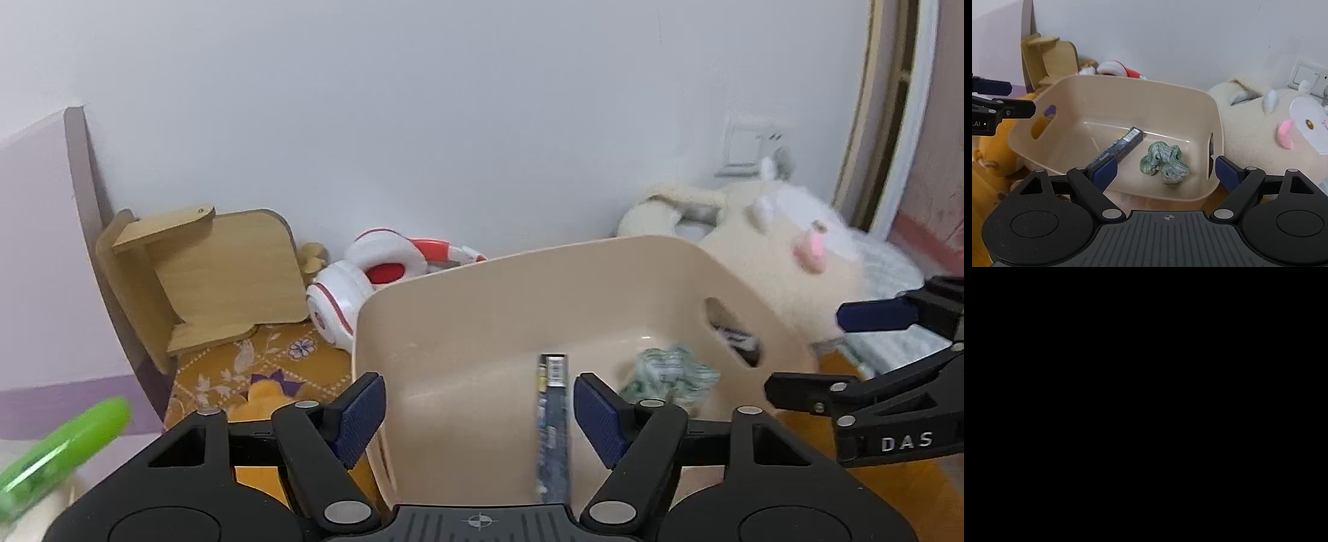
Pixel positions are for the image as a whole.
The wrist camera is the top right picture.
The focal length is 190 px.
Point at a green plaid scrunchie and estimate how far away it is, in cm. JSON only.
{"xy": [1164, 163], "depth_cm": 27.6}
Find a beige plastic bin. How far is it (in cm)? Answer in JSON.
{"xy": [1129, 89], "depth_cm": 33.5}
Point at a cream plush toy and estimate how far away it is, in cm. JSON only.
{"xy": [1284, 130], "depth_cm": 20.7}
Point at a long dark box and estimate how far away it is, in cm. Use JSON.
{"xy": [1121, 148], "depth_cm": 32.4}
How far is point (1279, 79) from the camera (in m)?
0.43
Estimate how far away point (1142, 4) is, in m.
0.39
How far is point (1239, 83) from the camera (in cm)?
39.5
